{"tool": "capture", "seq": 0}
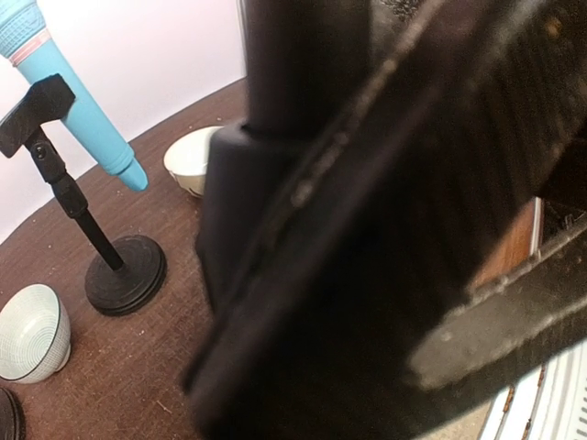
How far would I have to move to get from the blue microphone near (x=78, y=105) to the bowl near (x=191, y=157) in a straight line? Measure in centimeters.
About 22.9 cm
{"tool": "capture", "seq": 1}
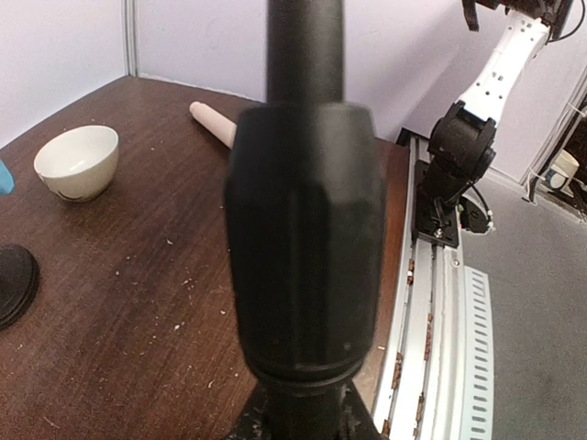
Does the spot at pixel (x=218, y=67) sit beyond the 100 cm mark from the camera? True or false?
False
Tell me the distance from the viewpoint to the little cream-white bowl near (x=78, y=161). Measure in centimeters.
About 34.5 cm
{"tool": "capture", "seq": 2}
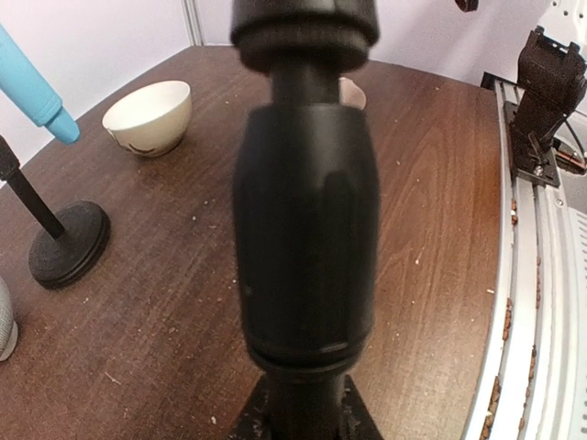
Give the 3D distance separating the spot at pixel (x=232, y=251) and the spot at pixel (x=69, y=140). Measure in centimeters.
About 18.1 cm
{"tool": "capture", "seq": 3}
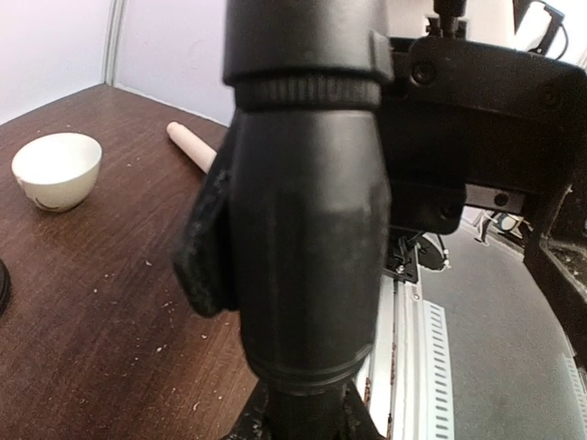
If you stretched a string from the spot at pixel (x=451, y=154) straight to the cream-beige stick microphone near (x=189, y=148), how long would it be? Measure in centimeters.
About 45.2 cm
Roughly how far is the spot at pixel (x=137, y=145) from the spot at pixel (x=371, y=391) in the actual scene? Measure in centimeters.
About 49.9 cm
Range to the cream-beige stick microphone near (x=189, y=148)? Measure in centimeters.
About 46.5 cm
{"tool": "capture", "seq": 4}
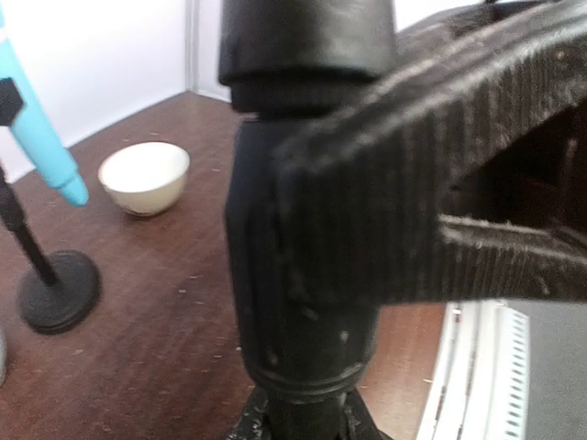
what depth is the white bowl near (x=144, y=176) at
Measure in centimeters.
About 39.5 cm
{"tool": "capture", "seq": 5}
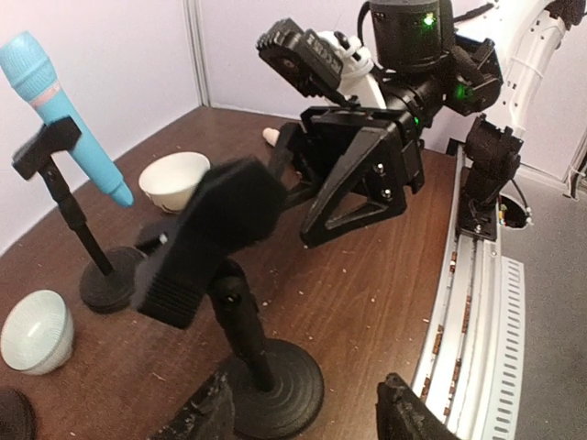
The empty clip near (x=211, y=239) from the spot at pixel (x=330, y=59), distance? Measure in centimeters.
About 13.2 cm
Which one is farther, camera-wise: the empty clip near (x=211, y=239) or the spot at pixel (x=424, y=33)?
The spot at pixel (x=424, y=33)
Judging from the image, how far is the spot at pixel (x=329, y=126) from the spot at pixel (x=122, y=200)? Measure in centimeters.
About 26.2 cm
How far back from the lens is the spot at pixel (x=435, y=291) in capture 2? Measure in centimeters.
About 22.2 cm
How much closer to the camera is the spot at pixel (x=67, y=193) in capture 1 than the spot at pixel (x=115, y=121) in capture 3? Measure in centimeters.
20.2 cm
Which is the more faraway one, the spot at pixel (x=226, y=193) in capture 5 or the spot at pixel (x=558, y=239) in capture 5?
The spot at pixel (x=558, y=239) in capture 5
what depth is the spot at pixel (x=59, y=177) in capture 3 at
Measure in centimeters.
About 32.0 cm
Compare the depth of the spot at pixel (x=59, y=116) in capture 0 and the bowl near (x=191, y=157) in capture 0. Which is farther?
The bowl near (x=191, y=157) in capture 0
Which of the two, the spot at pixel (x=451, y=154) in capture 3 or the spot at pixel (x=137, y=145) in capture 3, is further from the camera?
The spot at pixel (x=137, y=145) in capture 3
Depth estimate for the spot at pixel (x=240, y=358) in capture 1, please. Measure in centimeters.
About 24.4 cm
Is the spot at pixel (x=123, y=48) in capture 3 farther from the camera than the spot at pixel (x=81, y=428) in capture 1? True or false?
True
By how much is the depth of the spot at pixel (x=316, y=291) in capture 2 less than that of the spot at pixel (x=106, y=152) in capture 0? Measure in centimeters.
17.5 cm
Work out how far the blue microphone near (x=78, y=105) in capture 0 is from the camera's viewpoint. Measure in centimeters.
About 18.1 cm
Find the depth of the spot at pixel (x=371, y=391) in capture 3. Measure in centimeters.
About 28.1 cm
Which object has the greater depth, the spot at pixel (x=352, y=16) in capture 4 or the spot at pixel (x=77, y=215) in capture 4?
The spot at pixel (x=77, y=215) in capture 4
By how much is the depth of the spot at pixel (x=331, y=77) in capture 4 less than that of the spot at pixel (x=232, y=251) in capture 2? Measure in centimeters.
22.2 cm
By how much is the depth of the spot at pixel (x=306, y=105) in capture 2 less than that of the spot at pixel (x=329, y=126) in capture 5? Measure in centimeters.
17.0 cm
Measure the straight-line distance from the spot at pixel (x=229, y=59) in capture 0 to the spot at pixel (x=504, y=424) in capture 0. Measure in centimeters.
About 87.8 cm
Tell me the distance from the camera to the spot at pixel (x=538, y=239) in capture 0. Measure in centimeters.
About 32.2 cm
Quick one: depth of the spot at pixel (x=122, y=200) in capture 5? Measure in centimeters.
About 32.4 cm
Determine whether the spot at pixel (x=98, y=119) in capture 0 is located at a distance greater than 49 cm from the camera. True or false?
False
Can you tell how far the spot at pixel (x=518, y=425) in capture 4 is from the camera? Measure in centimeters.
About 22.9 cm
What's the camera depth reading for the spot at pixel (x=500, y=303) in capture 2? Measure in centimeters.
About 20.9 cm
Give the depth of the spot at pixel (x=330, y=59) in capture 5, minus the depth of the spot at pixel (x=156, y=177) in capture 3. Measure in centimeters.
-24.2 cm
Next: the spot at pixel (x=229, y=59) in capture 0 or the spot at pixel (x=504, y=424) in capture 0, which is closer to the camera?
The spot at pixel (x=504, y=424) in capture 0
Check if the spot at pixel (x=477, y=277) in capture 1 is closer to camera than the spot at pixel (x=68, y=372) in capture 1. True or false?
False
